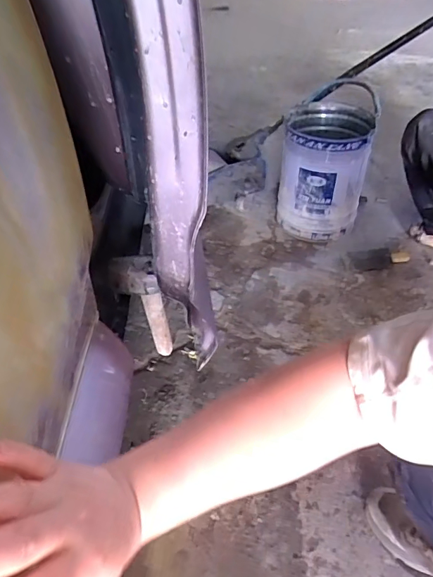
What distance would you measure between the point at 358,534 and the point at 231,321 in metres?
0.580

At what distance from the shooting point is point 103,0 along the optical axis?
355 mm

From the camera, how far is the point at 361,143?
3.913ft

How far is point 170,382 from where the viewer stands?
104.0 centimetres

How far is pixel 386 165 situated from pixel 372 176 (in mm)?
106

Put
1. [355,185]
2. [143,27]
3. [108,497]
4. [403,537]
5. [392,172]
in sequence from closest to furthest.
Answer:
[108,497] → [143,27] → [403,537] → [355,185] → [392,172]

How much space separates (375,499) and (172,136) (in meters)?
0.743

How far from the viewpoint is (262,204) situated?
157.8 centimetres

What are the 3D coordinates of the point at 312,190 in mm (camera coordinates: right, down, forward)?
(289, -295, 1294)

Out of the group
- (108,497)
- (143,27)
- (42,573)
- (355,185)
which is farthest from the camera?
(355,185)

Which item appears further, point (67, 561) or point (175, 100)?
point (175, 100)

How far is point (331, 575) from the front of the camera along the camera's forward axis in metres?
0.736

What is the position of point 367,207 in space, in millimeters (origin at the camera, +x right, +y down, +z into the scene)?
(555, -299, 1573)

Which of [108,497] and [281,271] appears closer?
[108,497]

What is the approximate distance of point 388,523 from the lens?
754 millimetres

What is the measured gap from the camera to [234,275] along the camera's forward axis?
51.48 inches

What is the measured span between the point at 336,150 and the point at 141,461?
1.081 metres

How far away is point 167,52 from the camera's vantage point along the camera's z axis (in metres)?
0.363

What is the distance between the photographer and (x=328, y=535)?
0.787 m

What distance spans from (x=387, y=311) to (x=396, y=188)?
70.3 cm

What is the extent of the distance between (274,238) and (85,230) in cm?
106.9

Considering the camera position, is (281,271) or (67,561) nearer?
(67,561)

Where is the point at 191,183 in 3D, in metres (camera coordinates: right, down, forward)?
(-0.026, -0.108, 0.444)
